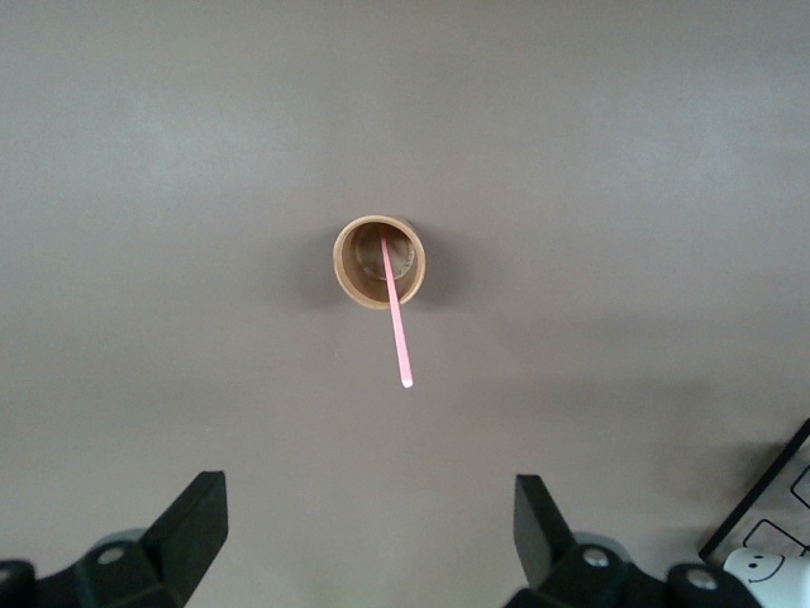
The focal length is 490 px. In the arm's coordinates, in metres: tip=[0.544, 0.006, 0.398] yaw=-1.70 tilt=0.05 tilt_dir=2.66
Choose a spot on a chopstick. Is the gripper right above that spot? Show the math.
Chopstick: at (396, 327)
Spot straight below the gripper: (397, 330)
Error right in the picture: about -0.001 m
Error up in the picture: about 0.002 m
Picture right, in the arm's axes = (cos(yaw), sin(yaw)) = (cos(-1.70), sin(-1.70)) = (-0.129, -0.992)
Picture up, in the arm's axes = (-sin(yaw), cos(yaw)) = (0.992, -0.129)
Move = error right * picture right + error up * picture up = -0.001 * (-0.129, -0.992) + 0.002 * (0.992, -0.129) = (0.002, 0.001) m
Goal = tip + move = (0.544, 0.006) + (0.002, 0.001) = (0.546, 0.007) m
Distance to move = sqrt(0.002^2 + 0.001^2) = 0.002 m
Lined up (within 0.02 m)? 0.002 < 0.02, so yes
